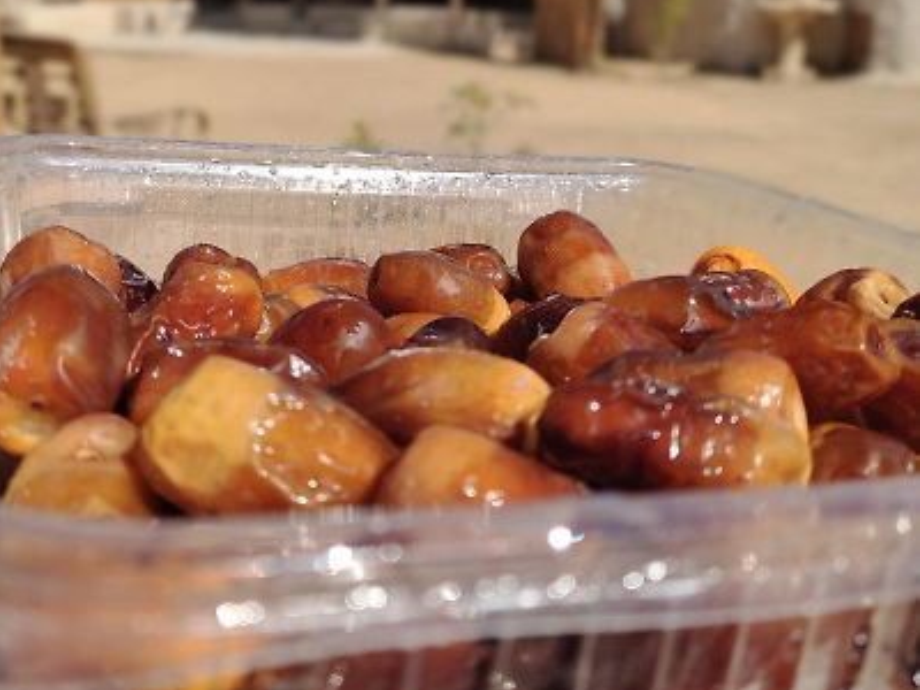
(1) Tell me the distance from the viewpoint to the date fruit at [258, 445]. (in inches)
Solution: Close to 9.9in.
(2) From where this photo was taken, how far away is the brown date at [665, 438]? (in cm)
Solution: Around 25.3cm.
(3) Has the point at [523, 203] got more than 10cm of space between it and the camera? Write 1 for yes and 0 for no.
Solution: 1
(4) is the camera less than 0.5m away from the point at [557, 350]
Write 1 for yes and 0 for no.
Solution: 1
